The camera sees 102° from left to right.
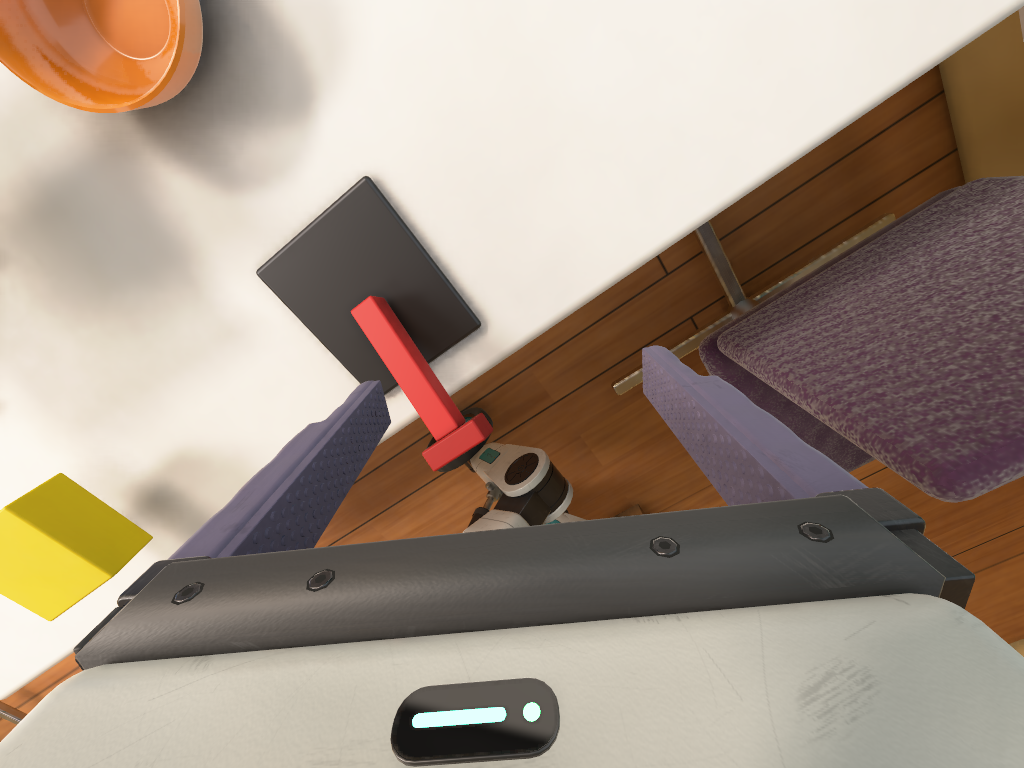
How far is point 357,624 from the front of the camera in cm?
6.2

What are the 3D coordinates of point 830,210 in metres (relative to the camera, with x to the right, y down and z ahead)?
(0.795, -0.433, 1.038)

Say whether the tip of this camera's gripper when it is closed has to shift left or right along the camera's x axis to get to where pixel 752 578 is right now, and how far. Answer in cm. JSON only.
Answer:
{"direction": "right", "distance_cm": 3.5}

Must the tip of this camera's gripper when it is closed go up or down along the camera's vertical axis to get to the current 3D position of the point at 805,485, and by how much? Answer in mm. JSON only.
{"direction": "down", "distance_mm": 22}

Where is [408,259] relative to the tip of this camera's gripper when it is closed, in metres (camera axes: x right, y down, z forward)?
(-0.081, -0.098, 0.115)

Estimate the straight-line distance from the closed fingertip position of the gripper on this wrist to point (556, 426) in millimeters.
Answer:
1077

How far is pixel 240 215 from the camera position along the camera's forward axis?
12.39 inches

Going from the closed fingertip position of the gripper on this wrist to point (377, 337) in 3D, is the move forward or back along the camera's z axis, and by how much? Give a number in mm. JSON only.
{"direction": "forward", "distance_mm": 106}

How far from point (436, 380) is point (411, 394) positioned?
2.3 centimetres

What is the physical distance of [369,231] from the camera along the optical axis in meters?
0.314

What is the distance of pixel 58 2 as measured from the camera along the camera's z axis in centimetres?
25.3

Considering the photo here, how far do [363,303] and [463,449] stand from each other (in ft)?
0.436

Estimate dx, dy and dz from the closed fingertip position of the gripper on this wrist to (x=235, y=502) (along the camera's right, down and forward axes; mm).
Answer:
(-79, 33, -90)

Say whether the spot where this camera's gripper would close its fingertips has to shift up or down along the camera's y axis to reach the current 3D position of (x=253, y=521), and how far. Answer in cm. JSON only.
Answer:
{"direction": "down", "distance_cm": 3.5}

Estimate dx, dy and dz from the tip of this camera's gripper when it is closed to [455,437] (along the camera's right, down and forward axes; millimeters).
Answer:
(-42, 39, 101)

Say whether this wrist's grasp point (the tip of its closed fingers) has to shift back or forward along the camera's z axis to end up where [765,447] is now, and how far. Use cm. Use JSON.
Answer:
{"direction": "back", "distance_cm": 9.9}

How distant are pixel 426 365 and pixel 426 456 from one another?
70 mm

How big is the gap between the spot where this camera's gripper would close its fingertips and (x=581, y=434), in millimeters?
1106

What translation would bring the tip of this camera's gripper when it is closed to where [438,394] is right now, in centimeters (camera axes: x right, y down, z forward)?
(-5.6, 0.7, 10.6)

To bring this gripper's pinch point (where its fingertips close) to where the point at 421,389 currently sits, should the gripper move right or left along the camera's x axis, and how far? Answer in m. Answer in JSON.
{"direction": "left", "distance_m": 0.068}
